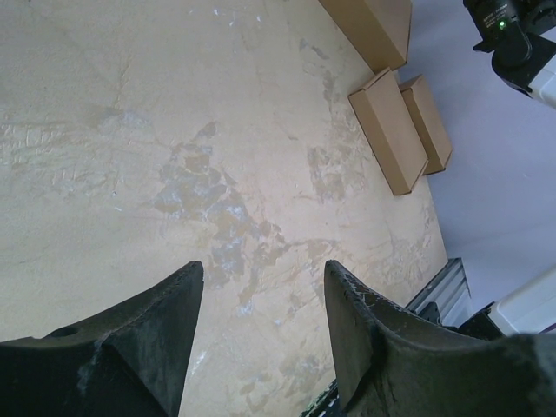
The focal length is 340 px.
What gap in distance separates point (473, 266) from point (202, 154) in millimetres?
697

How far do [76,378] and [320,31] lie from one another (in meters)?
0.59

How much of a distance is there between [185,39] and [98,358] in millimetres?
366

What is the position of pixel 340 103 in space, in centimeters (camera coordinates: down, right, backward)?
(-17.3, 9.3, -54.4)

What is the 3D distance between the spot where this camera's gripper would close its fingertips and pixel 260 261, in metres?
0.23

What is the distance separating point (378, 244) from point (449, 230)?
1.077ft

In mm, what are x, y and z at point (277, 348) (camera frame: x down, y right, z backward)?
(151, -5, -371)

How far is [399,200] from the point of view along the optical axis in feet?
2.08

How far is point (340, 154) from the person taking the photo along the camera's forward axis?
520 mm

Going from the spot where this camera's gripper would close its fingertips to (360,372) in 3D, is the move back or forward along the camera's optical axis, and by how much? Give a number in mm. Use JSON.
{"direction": "back", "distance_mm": 62}

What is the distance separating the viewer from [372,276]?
0.53m

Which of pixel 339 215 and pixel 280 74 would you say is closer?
pixel 280 74

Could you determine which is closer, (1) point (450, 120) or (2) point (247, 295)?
(2) point (247, 295)

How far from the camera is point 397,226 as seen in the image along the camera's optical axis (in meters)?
0.61

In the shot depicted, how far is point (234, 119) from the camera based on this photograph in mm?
383

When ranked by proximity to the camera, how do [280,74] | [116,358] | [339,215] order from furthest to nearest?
[339,215] > [280,74] > [116,358]

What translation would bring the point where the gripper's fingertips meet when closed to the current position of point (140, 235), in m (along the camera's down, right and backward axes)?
(-0.004, -0.113, -0.139)

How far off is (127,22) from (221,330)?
30.4cm

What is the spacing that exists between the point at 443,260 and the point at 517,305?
29.1 centimetres

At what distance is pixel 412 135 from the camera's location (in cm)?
64.5

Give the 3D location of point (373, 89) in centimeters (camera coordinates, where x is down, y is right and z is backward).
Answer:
(-20.6, 15.3, -56.6)

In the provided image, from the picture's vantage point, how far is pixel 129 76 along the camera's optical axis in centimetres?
30.3

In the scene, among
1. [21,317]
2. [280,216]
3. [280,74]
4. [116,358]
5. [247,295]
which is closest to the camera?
[116,358]

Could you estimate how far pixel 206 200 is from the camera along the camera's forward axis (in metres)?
0.34

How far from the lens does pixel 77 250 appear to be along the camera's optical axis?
25.2 cm

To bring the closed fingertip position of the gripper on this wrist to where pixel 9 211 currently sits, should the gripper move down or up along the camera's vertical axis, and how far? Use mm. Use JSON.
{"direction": "up", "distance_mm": 25}

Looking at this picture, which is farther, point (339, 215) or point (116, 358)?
point (339, 215)
